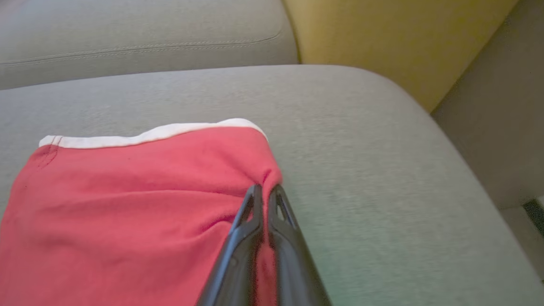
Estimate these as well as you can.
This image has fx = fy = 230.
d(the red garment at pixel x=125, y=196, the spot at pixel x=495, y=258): 25.9 centimeters
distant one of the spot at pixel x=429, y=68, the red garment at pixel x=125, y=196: the spot at pixel x=429, y=68
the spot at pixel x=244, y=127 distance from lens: 18.0 centimeters
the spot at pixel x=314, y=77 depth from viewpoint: 29.5 centimeters
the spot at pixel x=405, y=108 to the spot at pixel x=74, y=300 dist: 33.0 centimeters
